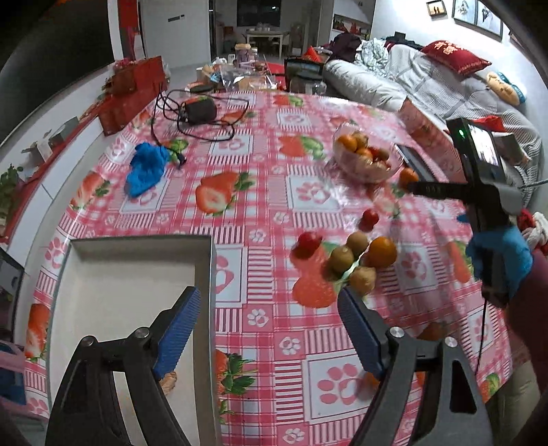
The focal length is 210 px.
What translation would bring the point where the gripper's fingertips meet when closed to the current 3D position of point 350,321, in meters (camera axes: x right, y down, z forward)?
(0.040, 0.007, -0.040)

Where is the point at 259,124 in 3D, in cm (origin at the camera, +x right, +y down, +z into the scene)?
(-1.9, -22.9, 39.5)

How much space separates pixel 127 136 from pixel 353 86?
182.9cm

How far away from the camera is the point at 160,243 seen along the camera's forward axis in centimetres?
20.0

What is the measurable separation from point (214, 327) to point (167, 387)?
7.6 centimetres

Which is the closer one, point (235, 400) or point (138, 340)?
point (138, 340)

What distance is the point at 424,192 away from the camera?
0.644ft

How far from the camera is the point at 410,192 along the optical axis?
0.994 feet

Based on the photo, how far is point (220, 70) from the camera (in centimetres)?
70.7

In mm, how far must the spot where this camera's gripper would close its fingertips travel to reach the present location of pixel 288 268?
91

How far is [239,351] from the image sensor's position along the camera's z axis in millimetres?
169

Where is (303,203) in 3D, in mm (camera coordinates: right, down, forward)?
(46, -40, 272)

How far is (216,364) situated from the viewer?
0.160m

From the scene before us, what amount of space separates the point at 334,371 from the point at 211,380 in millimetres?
111

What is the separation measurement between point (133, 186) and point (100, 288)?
15.8cm

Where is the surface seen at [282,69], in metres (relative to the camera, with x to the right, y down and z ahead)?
(0.096, -1.202, 1.187)

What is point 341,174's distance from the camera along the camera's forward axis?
312mm

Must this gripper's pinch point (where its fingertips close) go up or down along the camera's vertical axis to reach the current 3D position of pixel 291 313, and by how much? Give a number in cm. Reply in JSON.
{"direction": "down", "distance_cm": 4.1}

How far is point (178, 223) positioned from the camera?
24.6cm

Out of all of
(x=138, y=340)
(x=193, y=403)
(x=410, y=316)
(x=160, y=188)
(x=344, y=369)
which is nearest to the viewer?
(x=138, y=340)

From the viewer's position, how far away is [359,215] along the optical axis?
0.872ft

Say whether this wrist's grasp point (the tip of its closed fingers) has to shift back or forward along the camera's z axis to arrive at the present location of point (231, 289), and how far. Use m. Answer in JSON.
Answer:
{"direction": "forward", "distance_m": 0.073}

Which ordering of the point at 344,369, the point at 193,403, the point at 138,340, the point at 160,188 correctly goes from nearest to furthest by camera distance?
the point at 138,340
the point at 193,403
the point at 344,369
the point at 160,188

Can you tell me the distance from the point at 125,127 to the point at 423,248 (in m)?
0.591

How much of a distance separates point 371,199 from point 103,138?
2275 mm

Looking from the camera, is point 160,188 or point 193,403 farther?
point 160,188

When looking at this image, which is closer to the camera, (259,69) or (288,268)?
(288,268)
